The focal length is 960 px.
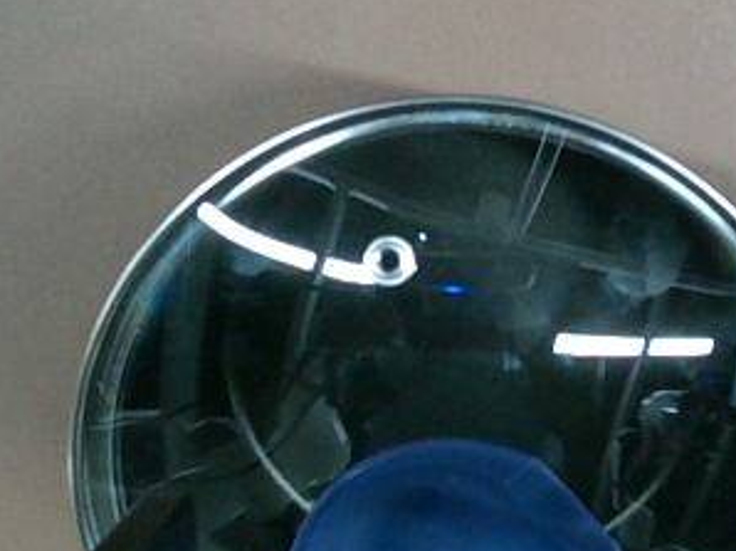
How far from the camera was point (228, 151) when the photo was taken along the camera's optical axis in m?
0.294

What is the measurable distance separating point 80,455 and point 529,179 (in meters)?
0.118

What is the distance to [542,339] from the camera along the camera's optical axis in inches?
9.49

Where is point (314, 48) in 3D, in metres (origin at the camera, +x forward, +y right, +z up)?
(0.283, -0.015, 0.067)

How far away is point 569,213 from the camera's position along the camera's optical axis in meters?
0.230

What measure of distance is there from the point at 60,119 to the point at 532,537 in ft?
0.645

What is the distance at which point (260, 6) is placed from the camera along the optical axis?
0.282m

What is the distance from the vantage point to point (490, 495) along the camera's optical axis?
172 mm

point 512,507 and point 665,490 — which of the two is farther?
point 665,490

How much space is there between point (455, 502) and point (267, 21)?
16.4 cm

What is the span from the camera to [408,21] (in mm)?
277

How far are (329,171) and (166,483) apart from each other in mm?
85

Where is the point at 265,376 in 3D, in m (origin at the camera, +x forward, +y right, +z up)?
(0.244, -0.024, -0.024)

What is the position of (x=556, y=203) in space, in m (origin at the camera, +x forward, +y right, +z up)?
(0.230, 0.046, 0.017)

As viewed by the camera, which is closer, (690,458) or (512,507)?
(512,507)

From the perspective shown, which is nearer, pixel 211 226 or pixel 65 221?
pixel 211 226

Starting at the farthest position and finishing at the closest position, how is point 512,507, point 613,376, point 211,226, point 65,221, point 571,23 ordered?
point 65,221, point 571,23, point 613,376, point 211,226, point 512,507

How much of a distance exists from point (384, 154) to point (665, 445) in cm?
10.2

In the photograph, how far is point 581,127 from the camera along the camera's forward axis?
0.654 feet

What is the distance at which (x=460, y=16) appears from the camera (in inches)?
10.83

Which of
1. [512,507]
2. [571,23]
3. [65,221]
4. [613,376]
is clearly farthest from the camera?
[65,221]

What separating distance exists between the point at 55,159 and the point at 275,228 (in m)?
0.108

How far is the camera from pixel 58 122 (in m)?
0.298
